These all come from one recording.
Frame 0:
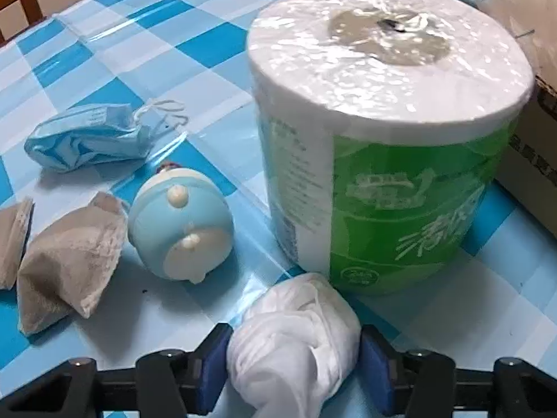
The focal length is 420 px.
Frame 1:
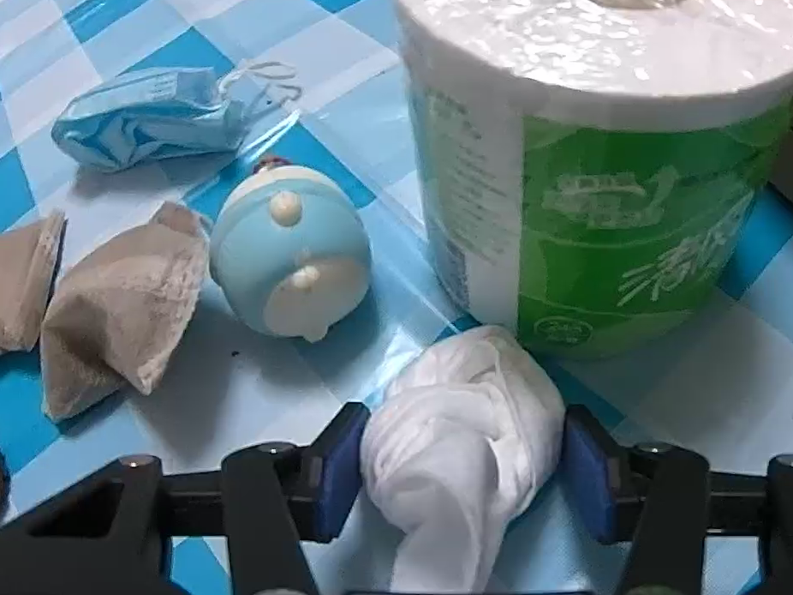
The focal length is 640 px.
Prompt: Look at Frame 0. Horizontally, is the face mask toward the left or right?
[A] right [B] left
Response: [B]

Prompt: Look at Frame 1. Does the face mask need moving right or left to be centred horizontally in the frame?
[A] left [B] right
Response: [B]

